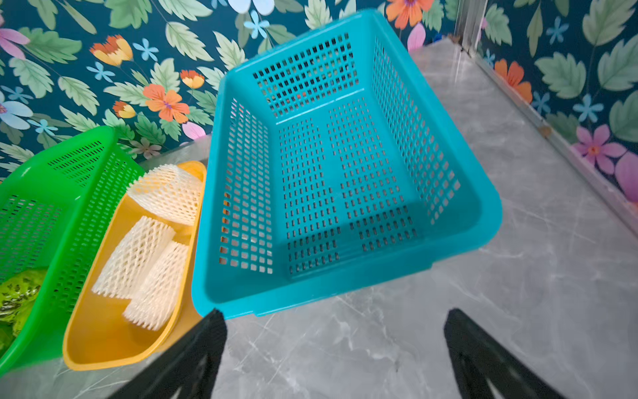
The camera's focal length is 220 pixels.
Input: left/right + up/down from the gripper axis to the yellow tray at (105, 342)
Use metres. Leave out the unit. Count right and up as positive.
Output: (-0.287, -0.197)
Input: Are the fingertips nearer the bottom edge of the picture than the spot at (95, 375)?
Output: no
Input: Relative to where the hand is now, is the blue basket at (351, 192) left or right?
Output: right
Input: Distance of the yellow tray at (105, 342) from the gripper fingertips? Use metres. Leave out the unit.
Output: 0.366
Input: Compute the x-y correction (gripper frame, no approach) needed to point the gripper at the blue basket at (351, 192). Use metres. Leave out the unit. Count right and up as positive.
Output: (0.029, -0.052)
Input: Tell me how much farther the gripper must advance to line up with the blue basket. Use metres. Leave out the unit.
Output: 0.224
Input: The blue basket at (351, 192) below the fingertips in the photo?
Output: no
